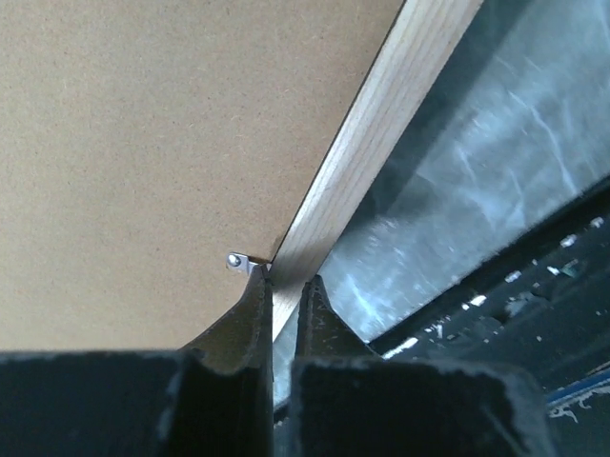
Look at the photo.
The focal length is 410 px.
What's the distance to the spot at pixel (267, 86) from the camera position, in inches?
Around 5.0 in

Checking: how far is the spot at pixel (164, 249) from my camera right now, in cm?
Around 17.2 cm

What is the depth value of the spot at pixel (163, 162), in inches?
Around 5.9 in

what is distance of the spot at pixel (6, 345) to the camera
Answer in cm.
Around 24.2 cm

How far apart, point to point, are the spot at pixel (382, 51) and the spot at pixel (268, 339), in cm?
Around 7.4 cm

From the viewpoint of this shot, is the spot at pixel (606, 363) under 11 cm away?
No

